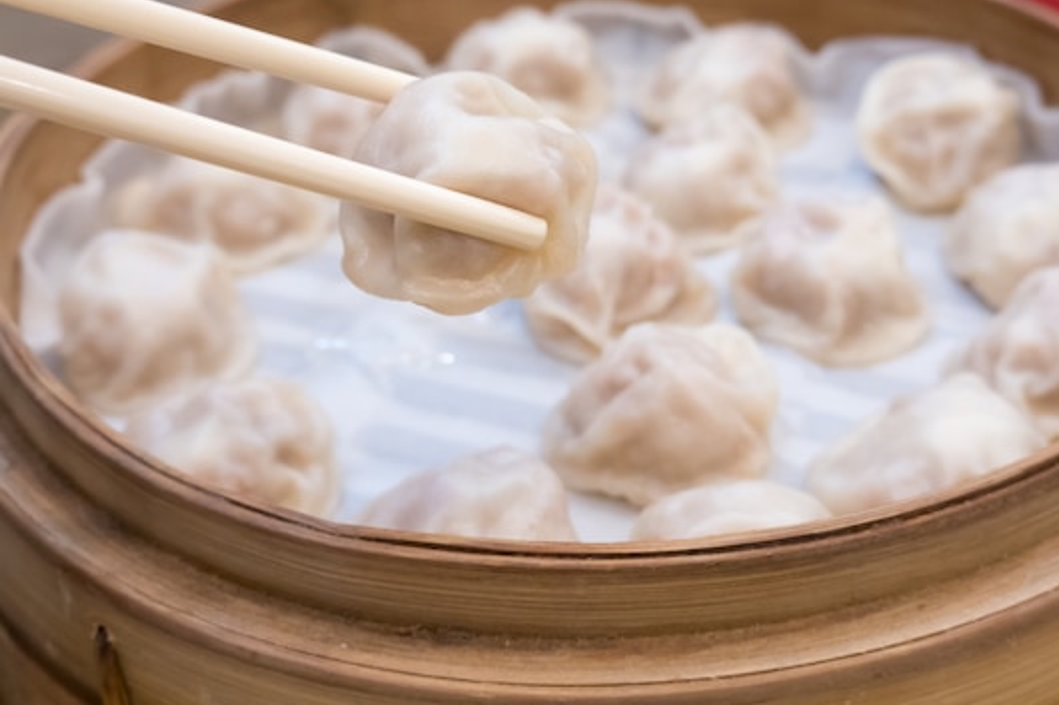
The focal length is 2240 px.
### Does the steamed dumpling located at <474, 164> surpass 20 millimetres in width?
Yes

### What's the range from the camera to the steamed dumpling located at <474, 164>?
I'd say 33.8 centimetres.

